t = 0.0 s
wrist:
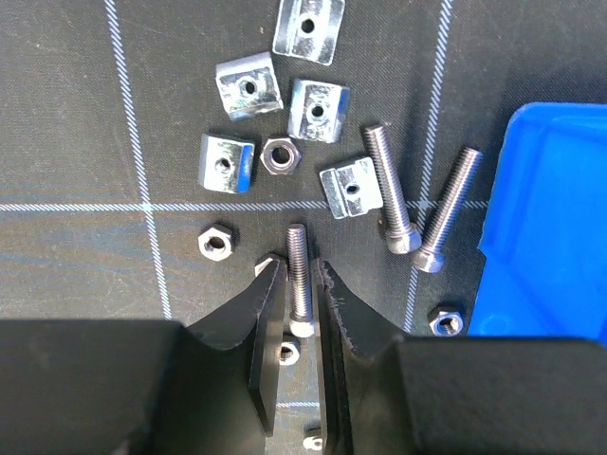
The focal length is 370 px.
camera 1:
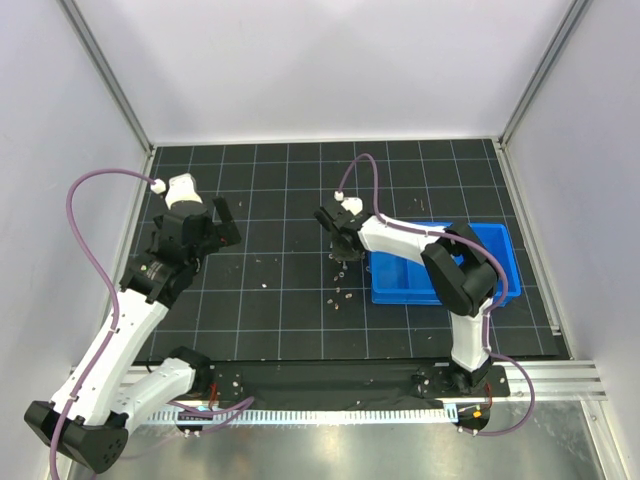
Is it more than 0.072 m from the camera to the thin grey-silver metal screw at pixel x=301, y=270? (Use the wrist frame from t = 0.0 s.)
Yep.
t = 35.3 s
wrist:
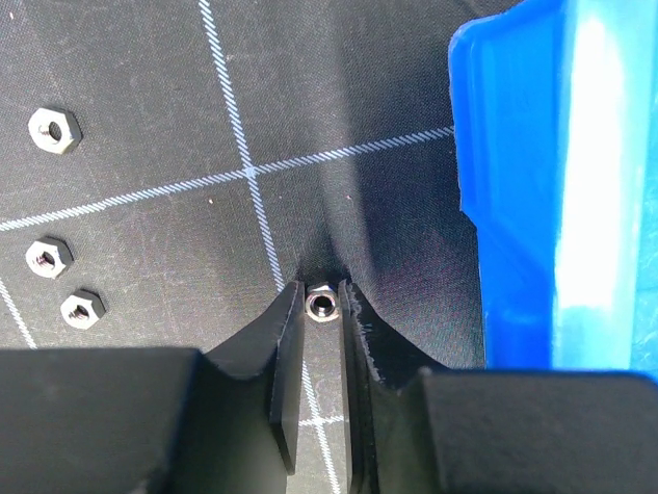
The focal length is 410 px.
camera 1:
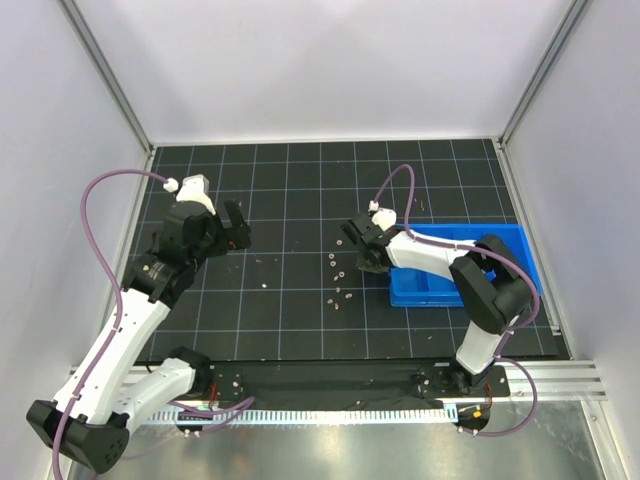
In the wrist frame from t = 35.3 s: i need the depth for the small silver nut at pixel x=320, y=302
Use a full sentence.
The small silver nut at pixel x=320, y=302 has a depth from the camera of 0.152 m.
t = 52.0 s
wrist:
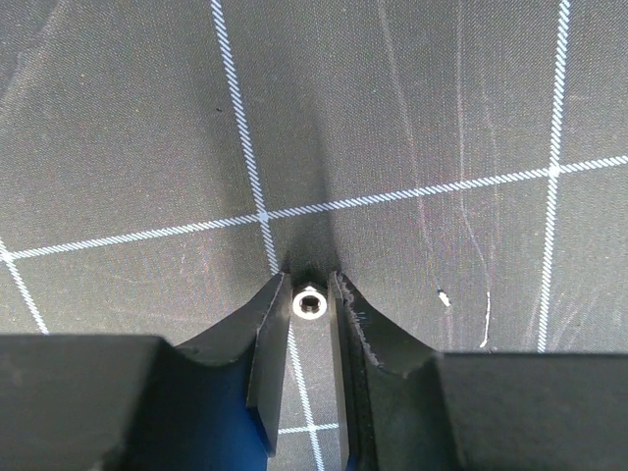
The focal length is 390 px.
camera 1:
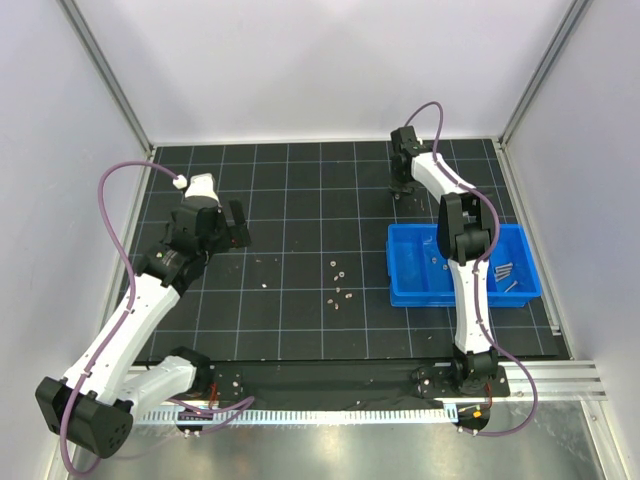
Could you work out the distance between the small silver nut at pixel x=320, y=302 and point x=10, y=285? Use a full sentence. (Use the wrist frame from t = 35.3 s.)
The actual distance between the small silver nut at pixel x=320, y=302 and point x=10, y=285 is close to 0.121 m.
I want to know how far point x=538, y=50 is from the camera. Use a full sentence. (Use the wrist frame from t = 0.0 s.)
The camera is separated from point x=538, y=50 by 0.121 m.
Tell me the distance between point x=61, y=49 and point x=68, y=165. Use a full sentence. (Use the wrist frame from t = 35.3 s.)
The segment joining point x=61, y=49 and point x=68, y=165 has a length of 0.037 m.
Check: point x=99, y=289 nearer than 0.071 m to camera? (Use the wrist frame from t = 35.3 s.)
Nope.
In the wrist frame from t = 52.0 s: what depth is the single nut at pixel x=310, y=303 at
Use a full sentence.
The depth of the single nut at pixel x=310, y=303 is 0.154 m.
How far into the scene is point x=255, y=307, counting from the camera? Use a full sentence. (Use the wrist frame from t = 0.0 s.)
From where the picture was taken, point x=255, y=307 is about 0.094 m away.
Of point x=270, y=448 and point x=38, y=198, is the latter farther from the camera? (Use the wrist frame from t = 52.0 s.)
Yep.
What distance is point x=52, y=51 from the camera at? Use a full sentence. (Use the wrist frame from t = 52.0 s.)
The depth of point x=52, y=51 is 0.121 m.
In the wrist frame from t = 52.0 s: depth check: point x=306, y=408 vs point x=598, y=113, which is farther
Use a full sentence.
Between point x=306, y=408 and point x=598, y=113, the one lying at greater depth is point x=306, y=408.
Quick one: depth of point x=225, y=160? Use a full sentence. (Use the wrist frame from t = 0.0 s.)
The z-distance from the camera to point x=225, y=160 is 0.134 m.
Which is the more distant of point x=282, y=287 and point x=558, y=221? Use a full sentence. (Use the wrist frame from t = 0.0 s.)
Given point x=282, y=287 and point x=558, y=221, the farther one from the lens is point x=282, y=287.
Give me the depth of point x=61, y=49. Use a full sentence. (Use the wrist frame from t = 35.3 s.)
The camera sees point x=61, y=49 at a depth of 0.127 m.
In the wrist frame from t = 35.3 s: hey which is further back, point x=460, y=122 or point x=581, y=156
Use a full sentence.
Of point x=460, y=122 and point x=581, y=156, the one with the larger depth is point x=460, y=122.
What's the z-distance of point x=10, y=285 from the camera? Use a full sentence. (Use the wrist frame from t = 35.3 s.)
The camera is separated from point x=10, y=285 by 0.157 m.
